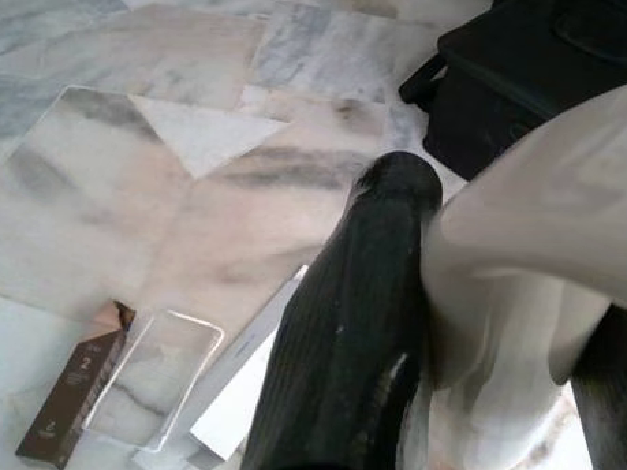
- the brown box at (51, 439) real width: 5cm.
